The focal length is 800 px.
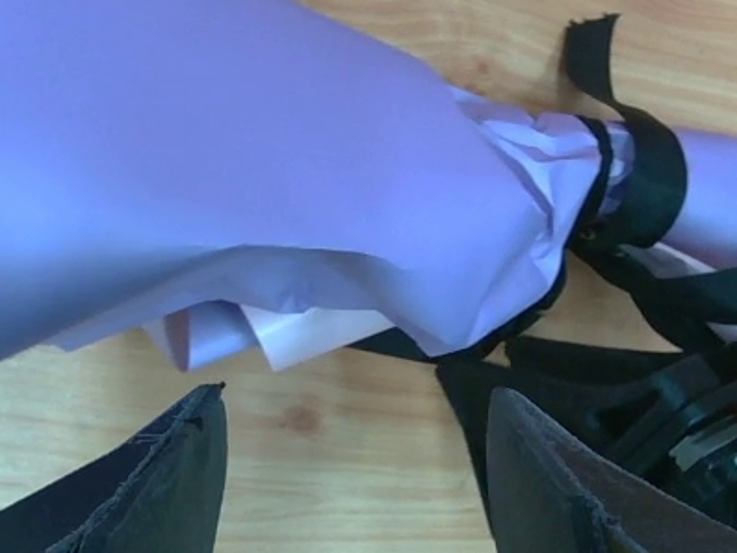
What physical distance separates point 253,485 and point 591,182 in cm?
18.2

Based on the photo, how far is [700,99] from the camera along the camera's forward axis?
0.406 metres

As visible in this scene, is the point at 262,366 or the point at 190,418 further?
the point at 262,366

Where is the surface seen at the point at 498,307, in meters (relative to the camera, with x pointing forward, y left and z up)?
(0.253, -0.041, -0.010)

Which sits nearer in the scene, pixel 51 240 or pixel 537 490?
pixel 537 490

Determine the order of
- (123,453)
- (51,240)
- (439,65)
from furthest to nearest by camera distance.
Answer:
(439,65) > (51,240) > (123,453)

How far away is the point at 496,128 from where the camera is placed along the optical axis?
0.877 feet

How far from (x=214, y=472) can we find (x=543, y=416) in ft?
0.182

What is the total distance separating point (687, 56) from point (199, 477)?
36.8cm

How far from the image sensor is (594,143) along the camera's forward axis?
0.292 meters

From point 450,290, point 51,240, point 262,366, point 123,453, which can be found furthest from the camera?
point 262,366

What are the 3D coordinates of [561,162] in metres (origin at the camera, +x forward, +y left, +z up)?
(0.282, -0.067, 0.040)

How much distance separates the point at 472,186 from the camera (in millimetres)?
217

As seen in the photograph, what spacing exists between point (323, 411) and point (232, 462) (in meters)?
0.044

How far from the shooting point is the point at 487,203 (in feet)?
0.723

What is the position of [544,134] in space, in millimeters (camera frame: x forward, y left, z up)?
(283, -61, 49)

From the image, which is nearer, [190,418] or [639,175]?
[190,418]

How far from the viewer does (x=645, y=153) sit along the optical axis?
11.81 inches

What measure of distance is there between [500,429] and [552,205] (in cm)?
15.8

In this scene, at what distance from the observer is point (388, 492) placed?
13.92 inches

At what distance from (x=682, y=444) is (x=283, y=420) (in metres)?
0.169

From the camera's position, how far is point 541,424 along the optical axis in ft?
0.399

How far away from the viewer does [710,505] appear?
0.744 feet
